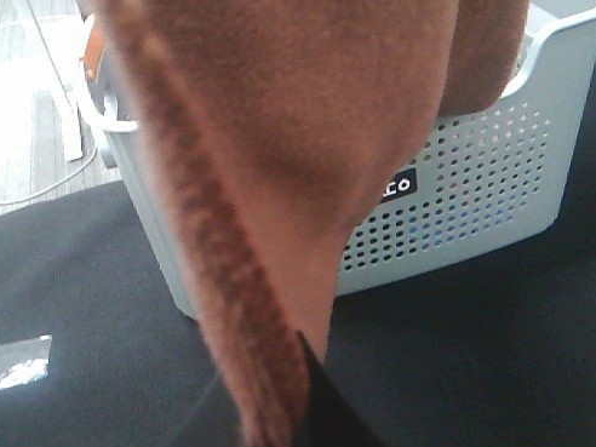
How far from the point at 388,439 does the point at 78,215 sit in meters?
0.400

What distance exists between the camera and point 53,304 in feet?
1.737

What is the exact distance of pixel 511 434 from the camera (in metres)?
0.386

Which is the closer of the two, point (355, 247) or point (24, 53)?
point (355, 247)

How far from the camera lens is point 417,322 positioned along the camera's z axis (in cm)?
46.3

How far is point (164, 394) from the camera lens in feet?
1.449

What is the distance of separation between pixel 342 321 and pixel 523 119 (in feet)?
0.639

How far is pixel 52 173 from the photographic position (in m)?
2.003

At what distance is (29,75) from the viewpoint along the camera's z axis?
2.649 metres

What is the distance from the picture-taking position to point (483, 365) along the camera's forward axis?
427 mm

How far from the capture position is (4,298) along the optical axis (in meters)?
0.545

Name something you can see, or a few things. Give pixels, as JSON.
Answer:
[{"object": "towel", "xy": [303, 97]}]

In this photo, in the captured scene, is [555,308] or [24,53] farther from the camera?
[24,53]

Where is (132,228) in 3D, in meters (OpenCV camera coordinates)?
(-0.166, 0.005, 0.600)

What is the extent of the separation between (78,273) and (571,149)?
42.7 centimetres

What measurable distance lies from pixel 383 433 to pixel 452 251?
16.1 cm

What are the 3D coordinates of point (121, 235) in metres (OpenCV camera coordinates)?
(-0.174, 0.012, 0.592)
